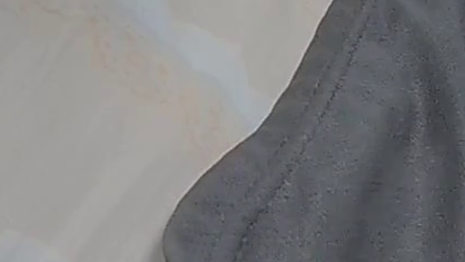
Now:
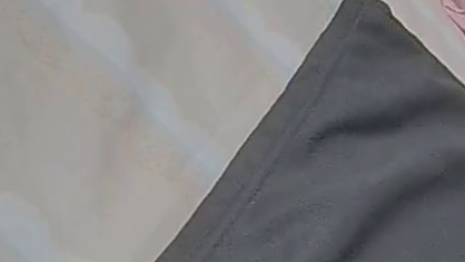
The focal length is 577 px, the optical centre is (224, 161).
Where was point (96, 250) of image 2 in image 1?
[213, 19]
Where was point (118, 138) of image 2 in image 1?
out of view
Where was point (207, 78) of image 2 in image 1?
out of view
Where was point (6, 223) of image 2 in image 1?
out of view
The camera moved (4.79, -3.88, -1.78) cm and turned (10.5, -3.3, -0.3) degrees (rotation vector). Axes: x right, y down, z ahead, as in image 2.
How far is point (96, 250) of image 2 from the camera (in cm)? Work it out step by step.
Same point in image 1: (213, 19)
Lens distortion: small
Corrected for the turn = (213, 19) rotated by (-10.5, 3.3, 0.3) degrees = (247, 127)
Shift in x = 247 - 96 = 151 px
Pixels from centre = 247 - 224 = 23 px
Depth = (focal length · move right - pixels from centre · move ahead) / shift = (577 · 4.79 - 23 · (-1.78)) / 151 = (2763.83 - (-40.94)) / 151 = 2804.77 / 151 = 18.6 cm
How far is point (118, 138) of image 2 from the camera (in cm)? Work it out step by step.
Same point in image 1: out of view, so can't triangulate
Depth by eye ≈ 20.7 cm
